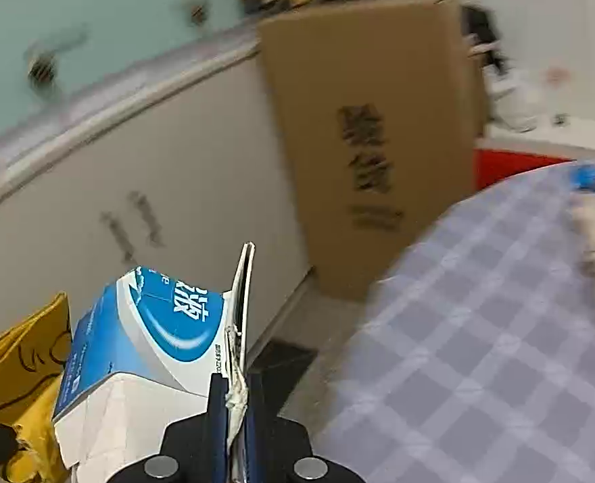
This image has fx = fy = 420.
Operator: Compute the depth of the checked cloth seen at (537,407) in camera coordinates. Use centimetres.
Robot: 16.4
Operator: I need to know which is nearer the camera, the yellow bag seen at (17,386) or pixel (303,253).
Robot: yellow bag seen at (17,386)
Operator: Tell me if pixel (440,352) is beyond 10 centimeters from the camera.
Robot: Yes
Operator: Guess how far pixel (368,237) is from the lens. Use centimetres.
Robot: 111.4
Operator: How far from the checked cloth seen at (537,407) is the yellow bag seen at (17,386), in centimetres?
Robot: 25.3
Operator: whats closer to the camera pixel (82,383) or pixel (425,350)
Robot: pixel (82,383)
